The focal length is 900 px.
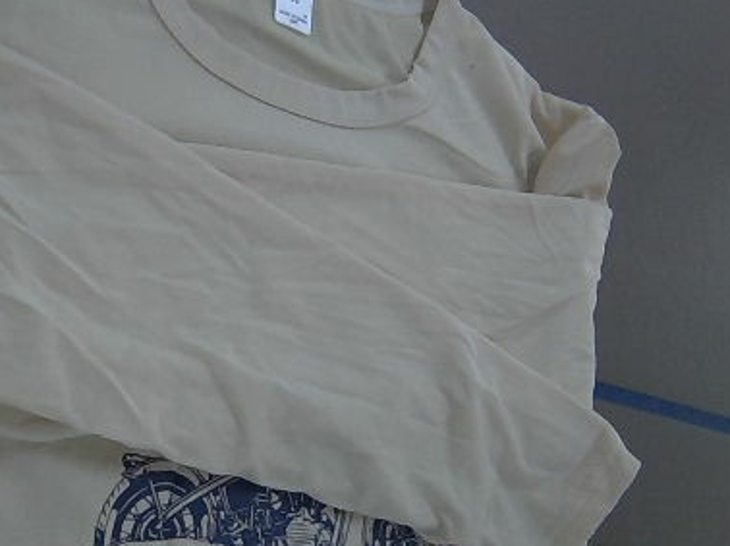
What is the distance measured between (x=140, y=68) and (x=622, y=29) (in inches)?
13.60

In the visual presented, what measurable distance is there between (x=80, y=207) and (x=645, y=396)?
13.52 inches

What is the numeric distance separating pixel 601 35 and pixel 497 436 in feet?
0.925

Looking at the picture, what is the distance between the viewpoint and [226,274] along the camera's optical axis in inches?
14.29

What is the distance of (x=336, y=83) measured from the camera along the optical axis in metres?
0.430

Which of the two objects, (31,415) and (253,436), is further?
(253,436)

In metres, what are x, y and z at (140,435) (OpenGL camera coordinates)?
(-0.080, -0.058, -0.314)

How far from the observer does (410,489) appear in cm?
39.1

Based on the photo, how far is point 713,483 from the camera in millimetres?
548

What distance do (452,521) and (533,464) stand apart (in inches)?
2.13

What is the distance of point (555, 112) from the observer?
1.678 feet

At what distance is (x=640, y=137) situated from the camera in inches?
22.73

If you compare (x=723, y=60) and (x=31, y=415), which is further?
(x=723, y=60)

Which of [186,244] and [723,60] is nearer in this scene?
[186,244]

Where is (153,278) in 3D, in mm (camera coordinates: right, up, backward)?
(-82, -2, -342)

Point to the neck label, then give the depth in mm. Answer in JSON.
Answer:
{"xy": [290, 0], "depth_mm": 423}

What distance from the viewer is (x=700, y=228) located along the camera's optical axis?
59.6 centimetres

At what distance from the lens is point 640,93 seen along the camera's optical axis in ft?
1.926
